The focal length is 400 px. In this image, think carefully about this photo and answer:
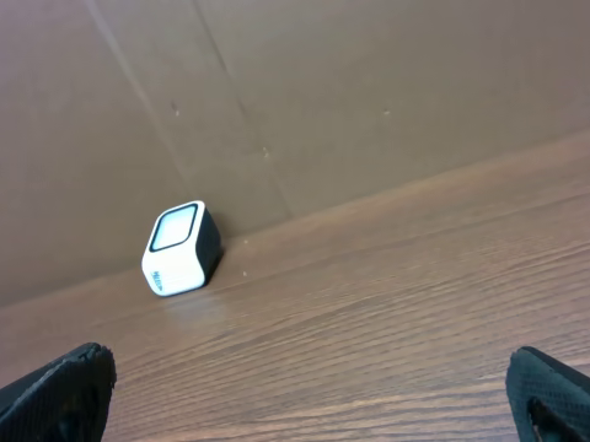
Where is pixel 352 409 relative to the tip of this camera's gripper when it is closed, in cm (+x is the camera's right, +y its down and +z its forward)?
(3.8, 10.9, 20.5)

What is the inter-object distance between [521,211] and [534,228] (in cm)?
3.8

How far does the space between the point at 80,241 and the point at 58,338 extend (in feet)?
0.72

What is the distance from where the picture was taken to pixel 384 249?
0.47 metres

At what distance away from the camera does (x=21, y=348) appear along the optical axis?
637mm

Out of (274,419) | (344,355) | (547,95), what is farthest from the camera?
(547,95)

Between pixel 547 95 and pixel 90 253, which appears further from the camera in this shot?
pixel 90 253

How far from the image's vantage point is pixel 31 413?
0.07 meters

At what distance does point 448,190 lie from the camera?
54.0cm

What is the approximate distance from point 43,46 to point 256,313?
0.50m

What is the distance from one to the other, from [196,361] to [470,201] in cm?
37.4

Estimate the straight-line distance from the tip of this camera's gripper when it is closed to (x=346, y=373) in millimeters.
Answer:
258

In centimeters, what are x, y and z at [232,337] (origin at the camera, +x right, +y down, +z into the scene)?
(-6.7, 12.8, 44.3)

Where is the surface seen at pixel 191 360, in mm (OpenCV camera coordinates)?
(-111, 150, 435)

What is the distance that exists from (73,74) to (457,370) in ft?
2.12

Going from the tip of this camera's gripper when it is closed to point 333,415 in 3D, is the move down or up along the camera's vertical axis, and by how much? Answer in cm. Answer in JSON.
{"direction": "down", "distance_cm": 11.4}

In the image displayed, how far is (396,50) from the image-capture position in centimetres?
52.3

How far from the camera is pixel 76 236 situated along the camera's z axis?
773mm

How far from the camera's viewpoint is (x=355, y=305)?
1.326ft

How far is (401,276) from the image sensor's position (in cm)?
41.5

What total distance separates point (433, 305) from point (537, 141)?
0.35m

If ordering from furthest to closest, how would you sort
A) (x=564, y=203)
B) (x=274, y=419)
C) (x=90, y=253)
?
(x=90, y=253) → (x=564, y=203) → (x=274, y=419)

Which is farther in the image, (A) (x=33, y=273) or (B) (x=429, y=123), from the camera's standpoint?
(A) (x=33, y=273)

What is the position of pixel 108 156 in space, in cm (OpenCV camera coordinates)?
(-30.6, -10.6, 67.4)

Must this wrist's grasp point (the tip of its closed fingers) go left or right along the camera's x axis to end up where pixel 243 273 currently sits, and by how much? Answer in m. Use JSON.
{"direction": "left", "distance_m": 0.076}

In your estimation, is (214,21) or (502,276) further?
(214,21)

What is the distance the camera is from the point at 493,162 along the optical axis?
1.816ft
